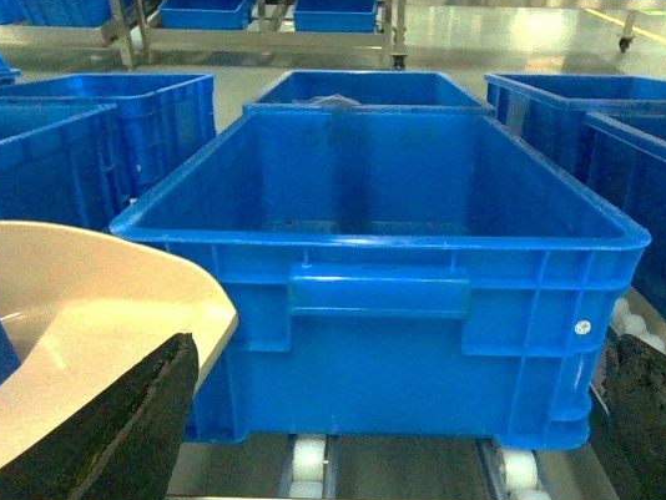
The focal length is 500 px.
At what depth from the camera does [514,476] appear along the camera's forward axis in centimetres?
33.7

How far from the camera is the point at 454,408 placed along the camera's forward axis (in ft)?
1.112

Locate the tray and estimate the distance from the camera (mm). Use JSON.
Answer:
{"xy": [94, 297], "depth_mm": 299}

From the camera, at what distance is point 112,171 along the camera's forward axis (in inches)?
27.79

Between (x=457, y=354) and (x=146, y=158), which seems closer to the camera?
(x=457, y=354)

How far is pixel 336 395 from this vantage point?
0.340m

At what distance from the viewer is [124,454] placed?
0.075 m

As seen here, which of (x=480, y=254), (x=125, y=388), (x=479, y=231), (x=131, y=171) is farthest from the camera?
(x=131, y=171)

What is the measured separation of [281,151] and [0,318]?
44.6 centimetres

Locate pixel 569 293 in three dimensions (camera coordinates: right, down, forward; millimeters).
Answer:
(139, 26, 288)

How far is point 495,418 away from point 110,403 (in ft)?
1.029

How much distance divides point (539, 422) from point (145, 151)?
680 mm

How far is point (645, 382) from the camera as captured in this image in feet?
0.278

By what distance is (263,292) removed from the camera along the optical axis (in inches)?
11.86

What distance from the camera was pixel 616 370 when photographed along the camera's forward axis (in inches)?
3.68

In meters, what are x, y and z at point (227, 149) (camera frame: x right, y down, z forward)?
(-0.109, -0.107, 0.526)

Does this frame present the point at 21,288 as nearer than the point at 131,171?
Yes

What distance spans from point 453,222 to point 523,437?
410 mm
